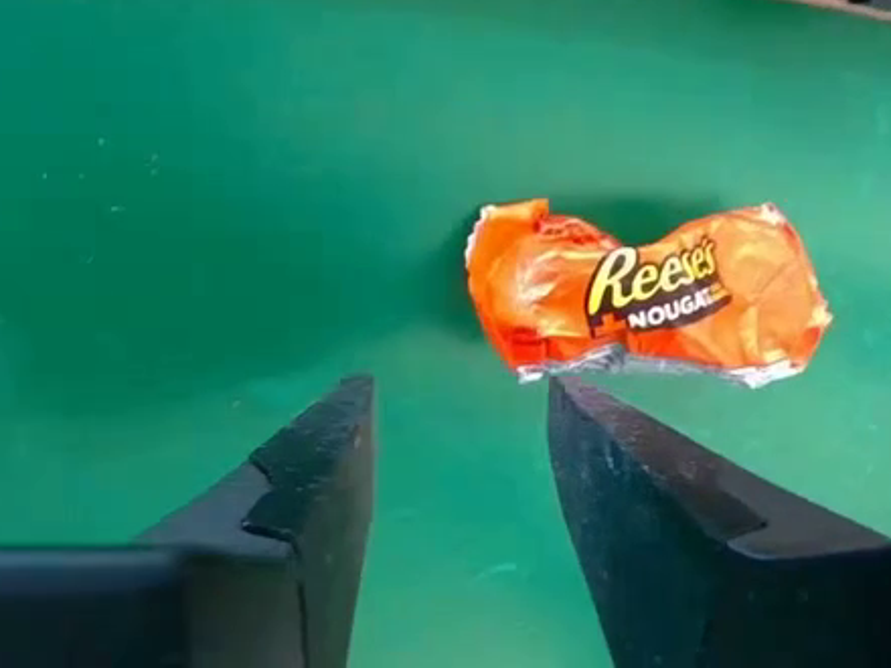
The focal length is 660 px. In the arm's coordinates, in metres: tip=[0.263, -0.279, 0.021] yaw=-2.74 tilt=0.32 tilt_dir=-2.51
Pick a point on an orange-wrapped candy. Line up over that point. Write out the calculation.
Orange-wrapped candy: at (699, 302)
Spot straight below the gripper: (430, 362)
Error right in the image ≈ 0.044 m
Error up in the image ≈ 0.014 m
Image right, in the arm's axes = (cos(yaw), sin(yaw)) = (cos(-2.74), sin(-2.74)) = (-0.920, -0.391)
Image up, in the arm's axes = (-sin(yaw), cos(yaw)) = (0.391, -0.920)
Move = error right × image right + error up × image up = 0.044 × (-0.920, -0.391) + 0.014 × (0.391, -0.920) = (-0.035, -0.030) m
New position = tip + move = (0.263, -0.279) + (-0.035, -0.030) = (0.228, -0.309) m
Distance to move = √((-0.035)² + (-0.030)²) = 0.046 m
Lined up to begin with (within 0.02 m)? 0.046 ≥ 0.02, so no
